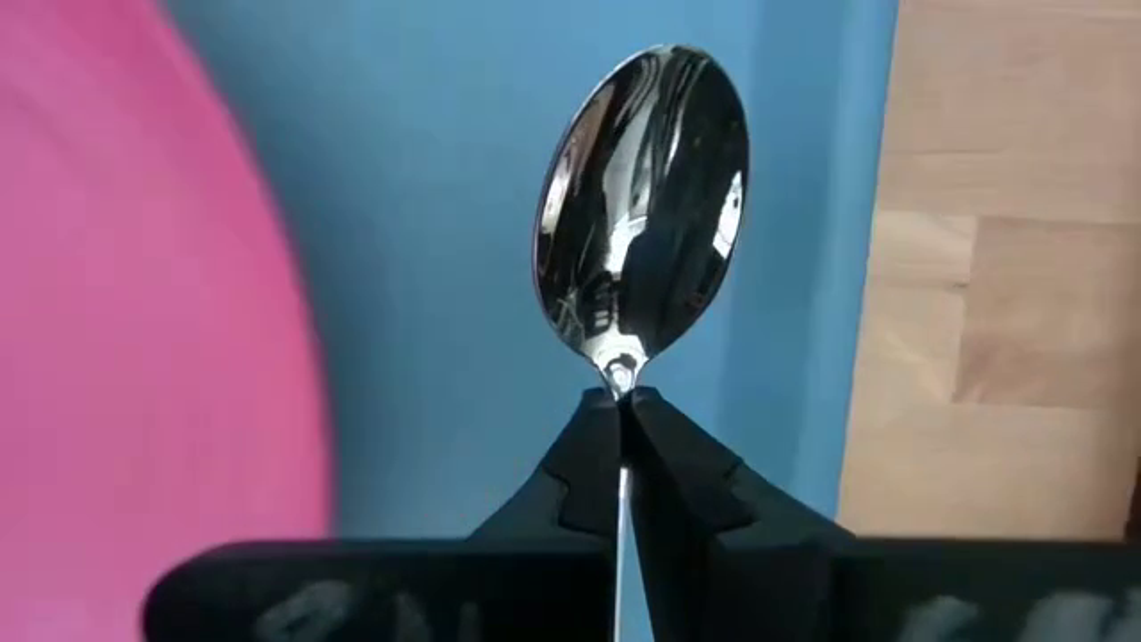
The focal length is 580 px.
**What does the spoon at pixel x=642, y=197 measure across (centimeters)? No need to be exact. Answer in JSON.**
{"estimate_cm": 4}

**Along whichever side is longest, how long is the spoon at pixel x=642, y=197 (centimeters)? No need to be exact. Answer in JSON.**
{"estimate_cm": 6}

**Distance of the spoon at pixel x=642, y=197 from the lens (centimeters)? No need to be exact. Answer in JSON.**
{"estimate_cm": 10}

